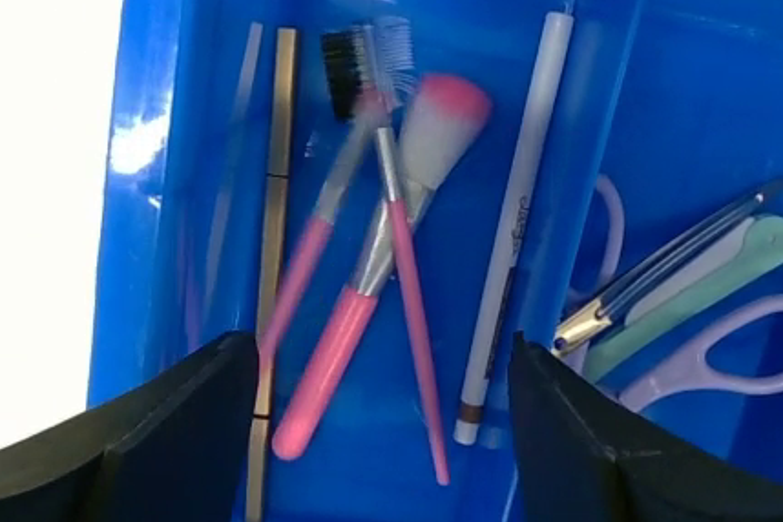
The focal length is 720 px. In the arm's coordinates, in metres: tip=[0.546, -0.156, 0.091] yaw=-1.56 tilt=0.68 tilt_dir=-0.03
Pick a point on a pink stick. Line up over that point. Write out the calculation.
Pink stick: pixel (404, 252)
Going straight down, the gripper lands at: (380, 286)
Error right in the picture ~ 0.006 m
Error up in the picture ~ 0.011 m
Picture right, in the arm's axes = (cos(yaw), sin(yaw)) = (cos(-1.56), sin(-1.56)) = (0.011, -1.000)
Picture up, in the arm's axes = (-sin(yaw), cos(yaw)) = (1.000, 0.011)
Move = error right * picture right + error up * picture up = 0.006 * (0.011, -1.000) + 0.011 * (1.000, 0.011) = (0.011, -0.006) m
Target = tip + move = (0.546, -0.156) + (0.011, -0.006) = (0.557, -0.162) m
Length of the move = sqrt(0.011**2 + (-0.006)**2) = 0.013 m
Already lined up (within 0.02 m)? 0.013 < 0.02, so yes
